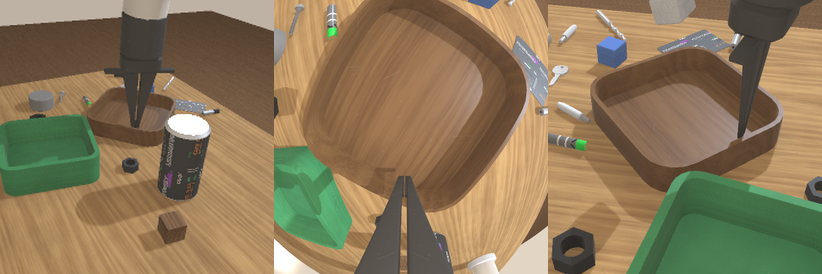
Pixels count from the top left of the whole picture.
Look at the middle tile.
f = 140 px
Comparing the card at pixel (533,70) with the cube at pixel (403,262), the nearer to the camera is the card.
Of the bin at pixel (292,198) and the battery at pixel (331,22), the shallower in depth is the battery.
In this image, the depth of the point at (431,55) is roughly 10.8 centimeters.
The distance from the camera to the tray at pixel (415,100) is 12.1 centimeters.
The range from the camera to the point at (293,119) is 12.4 centimeters.
